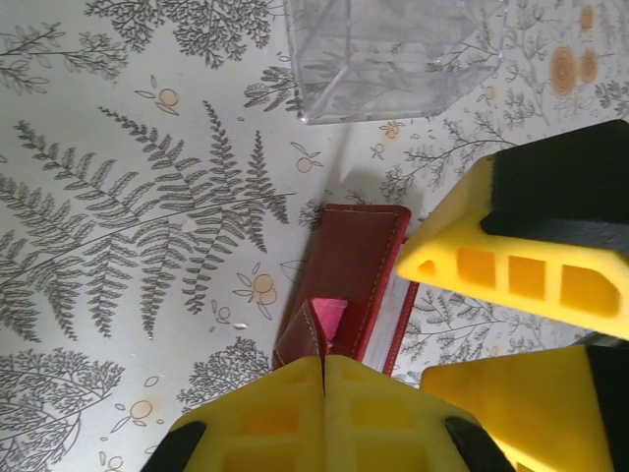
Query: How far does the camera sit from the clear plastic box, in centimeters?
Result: Roughly 21.2cm.
